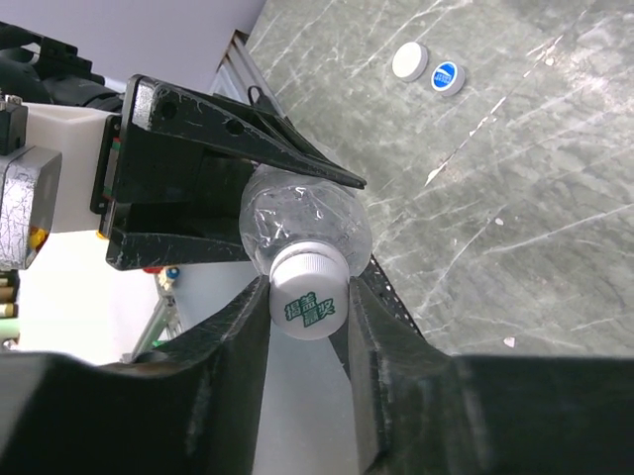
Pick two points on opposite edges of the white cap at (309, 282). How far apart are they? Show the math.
Physical size: about 3.6 cm
Endpoints: (309, 241), (309, 339)
Size in pixels = 339 - 241 = 98 px
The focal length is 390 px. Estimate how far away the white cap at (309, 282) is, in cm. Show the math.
Depth = focal length * physical size / size in pixels = 390 * 3.6 / 98 = 14.3 cm
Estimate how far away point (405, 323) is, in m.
0.42
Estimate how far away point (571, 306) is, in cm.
30.5
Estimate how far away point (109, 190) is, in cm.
18.5
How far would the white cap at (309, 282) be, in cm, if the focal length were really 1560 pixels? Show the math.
Depth = focal length * physical size / size in pixels = 1560 * 3.6 / 98 = 57.3 cm
